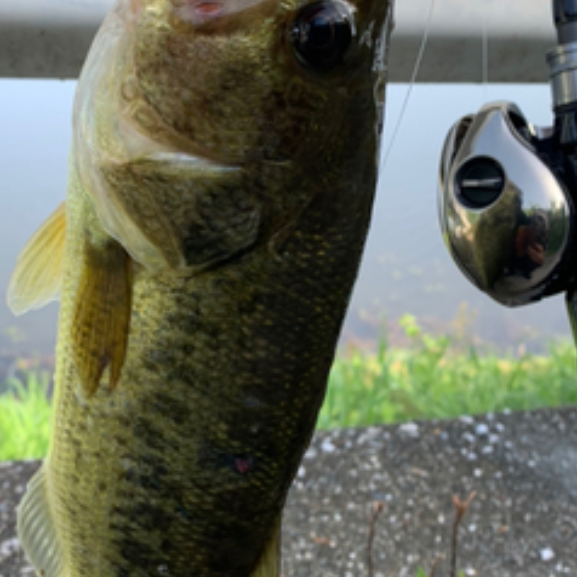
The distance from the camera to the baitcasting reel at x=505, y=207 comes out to 364 mm.
